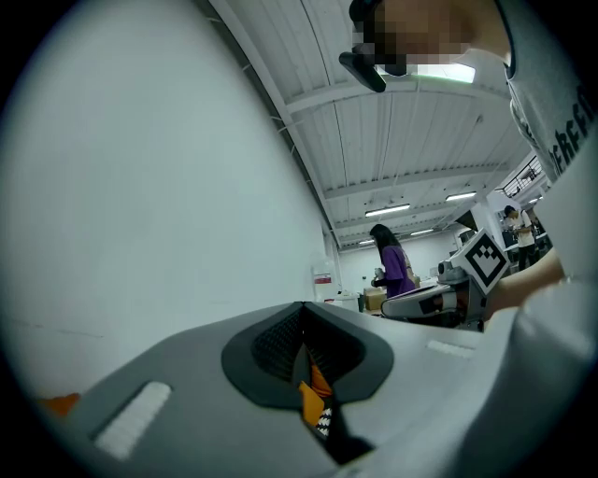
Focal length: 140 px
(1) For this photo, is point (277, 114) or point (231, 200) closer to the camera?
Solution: Point (231, 200).
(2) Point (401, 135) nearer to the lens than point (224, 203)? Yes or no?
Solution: No.
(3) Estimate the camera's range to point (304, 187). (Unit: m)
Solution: Roughly 2.05 m.
